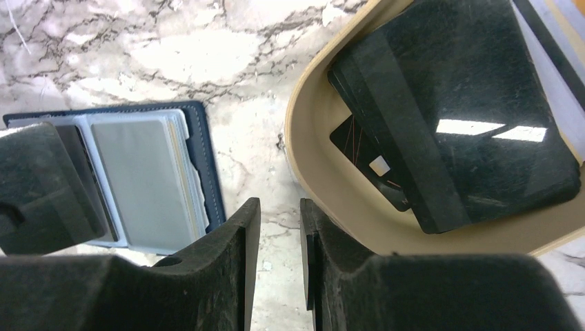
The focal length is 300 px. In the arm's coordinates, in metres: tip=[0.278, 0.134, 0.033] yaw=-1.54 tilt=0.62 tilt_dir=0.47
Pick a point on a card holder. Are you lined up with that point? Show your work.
Card holder: at (200, 158)
Where the gripper would land, going straight down: (292, 188)
Gap right in the image ~ -0.054 m
Gap up in the image ~ 0.015 m
Image right, in the arm's axes = (cos(yaw), sin(yaw)) = (cos(-1.54), sin(-1.54)) = (0.031, -1.000)
Image up, in the arm's axes = (-sin(yaw), cos(yaw)) = (1.000, 0.031)
Move = gap right * image right + gap up * image up = -0.054 * (0.031, -1.000) + 0.015 * (1.000, 0.031) = (0.013, 0.054) m
Target = tip + move = (0.278, 0.134) + (0.013, 0.054) = (0.291, 0.188) m
Distance to move = sqrt(0.013**2 + 0.054**2) = 0.056 m
Lined up (within 0.02 m)? 0.056 >= 0.02, so no
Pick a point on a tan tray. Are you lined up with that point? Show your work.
Tan tray: at (331, 186)
Where the gripper would land, going straight down: (292, 188)
Gap right in the image ~ 0.025 m
Gap up in the image ~ 0.014 m
Image right, in the arm's axes = (cos(yaw), sin(yaw)) = (cos(-1.54), sin(-1.54)) = (0.031, -1.000)
Image up, in the arm's axes = (-sin(yaw), cos(yaw)) = (1.000, 0.031)
Move = gap right * image right + gap up * image up = 0.025 * (0.031, -1.000) + 0.014 * (1.000, 0.031) = (0.015, -0.025) m
Target = tip + move = (0.278, 0.134) + (0.015, -0.025) = (0.293, 0.109) m
Distance to move = sqrt(0.015**2 + (-0.025)**2) = 0.029 m
Lined up (within 0.02 m)? 0.029 >= 0.02, so no
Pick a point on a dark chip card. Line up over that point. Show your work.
Dark chip card: at (369, 166)
Where the gripper would land, going straight down: (292, 188)
Gap right in the image ~ 0.042 m
Gap up in the image ~ 0.020 m
Image right, in the arm's axes = (cos(yaw), sin(yaw)) = (cos(-1.54), sin(-1.54)) = (0.031, -1.000)
Image up, in the arm's axes = (-sin(yaw), cos(yaw)) = (1.000, 0.031)
Move = gap right * image right + gap up * image up = 0.042 * (0.031, -1.000) + 0.020 * (1.000, 0.031) = (0.021, -0.041) m
Target = tip + move = (0.278, 0.134) + (0.021, -0.041) = (0.299, 0.093) m
Distance to move = sqrt(0.021**2 + (-0.041)**2) = 0.046 m
Lined up to begin with (within 0.02 m)? 0.046 >= 0.02, so no
